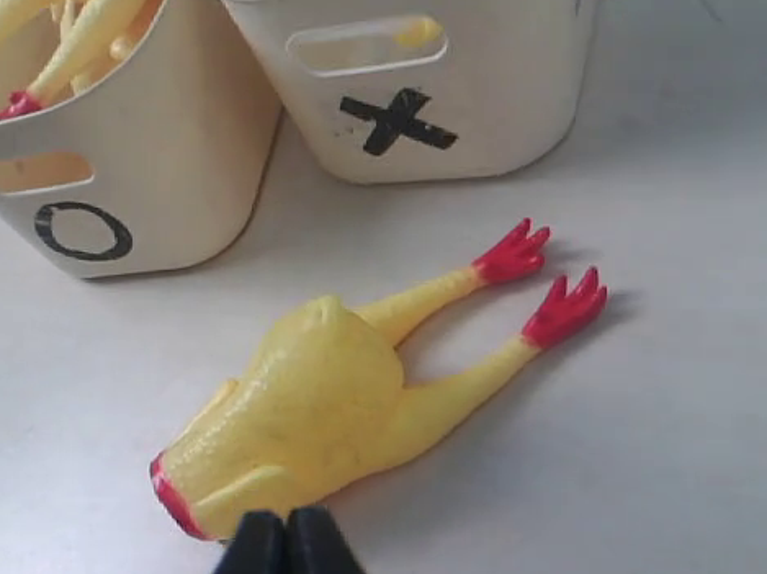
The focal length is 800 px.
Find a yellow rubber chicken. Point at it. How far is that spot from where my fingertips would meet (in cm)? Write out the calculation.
Where the fingertips would meet: at (281, 567), depth: about 12.0 cm
Yellow rubber chicken: at (322, 412), depth: about 35.1 cm
Forward = object depth - fingertip depth = 35.1 - 12.0 = 23.1 cm
Right of the fingertips: about 1.7 cm
Down from the fingertips: about -0.6 cm
Total distance = sqrt(forward^2 + right^2 + down^2) = sqrt(23.1^2 + 1.7^2 + (-0.6)^2) = 23.2 cm
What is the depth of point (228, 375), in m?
0.449
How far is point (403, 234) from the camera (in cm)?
45.4
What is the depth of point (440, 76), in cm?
38.8
